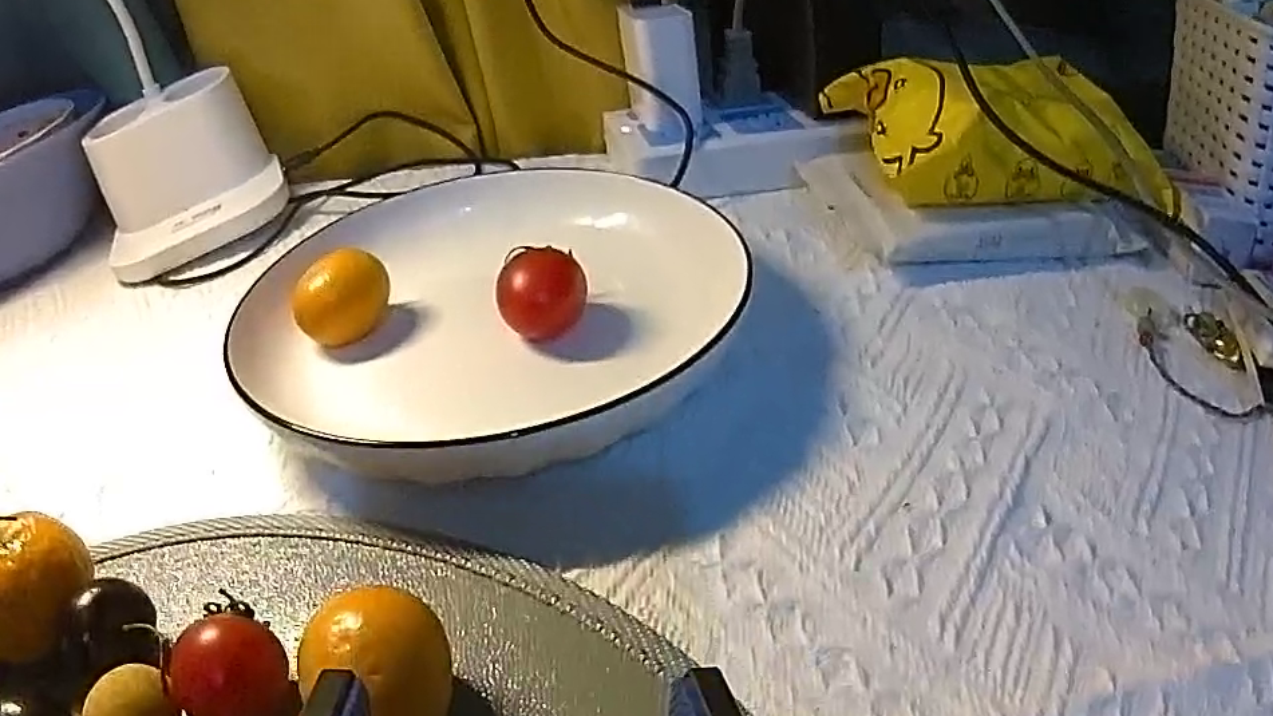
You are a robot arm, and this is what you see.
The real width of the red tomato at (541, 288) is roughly 1.2 inches.
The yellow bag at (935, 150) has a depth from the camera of 10.6 inches.
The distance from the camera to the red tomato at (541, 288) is 10.3 inches.
